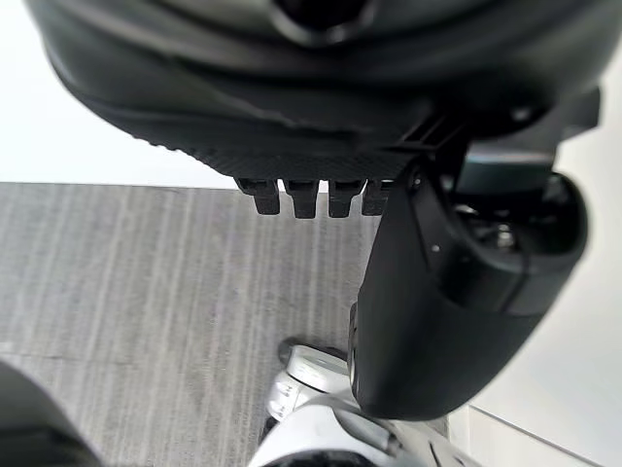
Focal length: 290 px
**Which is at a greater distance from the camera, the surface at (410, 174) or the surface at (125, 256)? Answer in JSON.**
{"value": "surface at (125, 256)"}

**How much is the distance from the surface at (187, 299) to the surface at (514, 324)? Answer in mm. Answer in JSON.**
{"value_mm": 659}

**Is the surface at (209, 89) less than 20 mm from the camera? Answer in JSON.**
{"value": false}

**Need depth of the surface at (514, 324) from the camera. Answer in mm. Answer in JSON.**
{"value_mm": 54}

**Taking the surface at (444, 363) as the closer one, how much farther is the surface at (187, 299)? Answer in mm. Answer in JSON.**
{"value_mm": 554}

